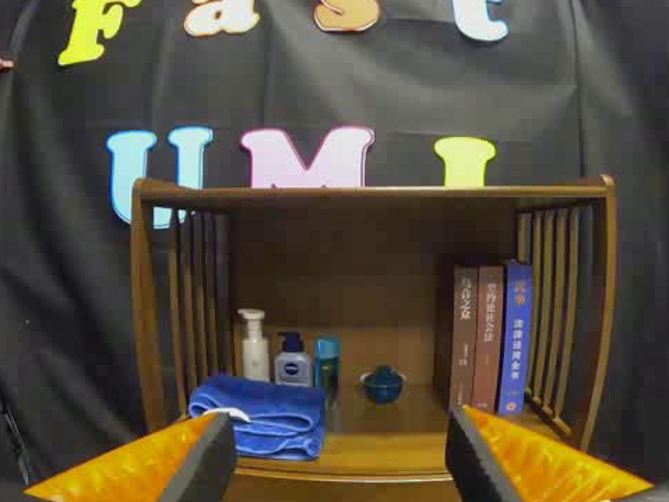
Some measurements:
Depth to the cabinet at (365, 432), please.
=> around 60.2 cm
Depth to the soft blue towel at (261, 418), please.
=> around 54.5 cm
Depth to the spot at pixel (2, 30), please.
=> around 106.1 cm
